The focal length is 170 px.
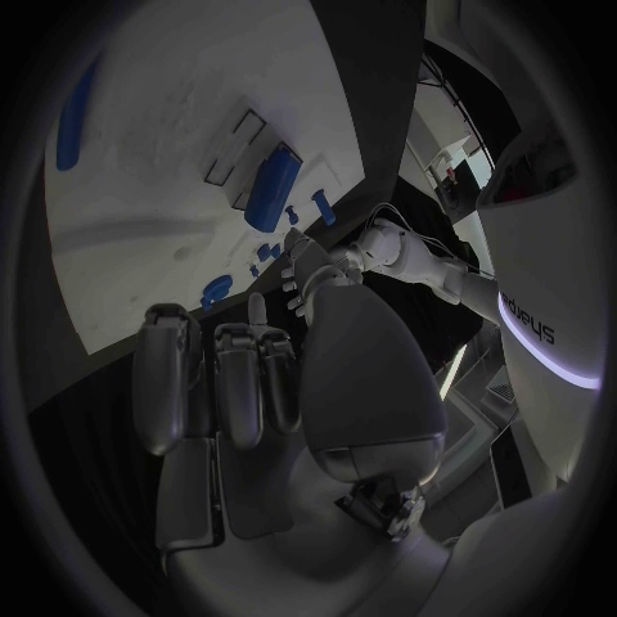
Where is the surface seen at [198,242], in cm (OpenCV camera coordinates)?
(-11.0, -5.5, 15.7)

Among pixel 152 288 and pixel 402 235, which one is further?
pixel 402 235

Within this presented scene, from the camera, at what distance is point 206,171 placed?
0.10 metres

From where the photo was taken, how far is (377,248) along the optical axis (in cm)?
37.2

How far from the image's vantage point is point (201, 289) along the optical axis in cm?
28.0

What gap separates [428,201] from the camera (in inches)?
43.58

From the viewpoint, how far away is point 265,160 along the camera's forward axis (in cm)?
11.8

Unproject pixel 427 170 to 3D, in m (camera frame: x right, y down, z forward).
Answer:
(1.083, -0.968, 1.109)

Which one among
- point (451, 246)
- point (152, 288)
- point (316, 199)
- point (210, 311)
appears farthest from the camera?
point (451, 246)

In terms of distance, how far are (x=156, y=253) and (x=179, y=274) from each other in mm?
58

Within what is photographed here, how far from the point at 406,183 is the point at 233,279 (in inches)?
58.83

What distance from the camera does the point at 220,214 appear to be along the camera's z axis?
0.536 feet

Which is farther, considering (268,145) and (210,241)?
(210,241)

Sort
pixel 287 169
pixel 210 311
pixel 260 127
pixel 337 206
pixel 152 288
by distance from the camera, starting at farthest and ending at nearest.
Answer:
1. pixel 210 311
2. pixel 337 206
3. pixel 152 288
4. pixel 287 169
5. pixel 260 127

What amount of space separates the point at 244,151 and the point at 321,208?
144 millimetres

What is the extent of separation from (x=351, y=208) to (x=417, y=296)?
3.433 ft

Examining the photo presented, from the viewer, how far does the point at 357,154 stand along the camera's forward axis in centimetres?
21.1

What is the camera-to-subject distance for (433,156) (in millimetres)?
942

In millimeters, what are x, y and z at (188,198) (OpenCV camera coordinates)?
(-99, -75, 118)

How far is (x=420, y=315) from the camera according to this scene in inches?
45.55

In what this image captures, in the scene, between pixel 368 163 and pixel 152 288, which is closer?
pixel 152 288

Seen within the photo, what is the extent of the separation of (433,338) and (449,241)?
2.136 feet

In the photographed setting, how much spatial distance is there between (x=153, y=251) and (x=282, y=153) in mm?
130
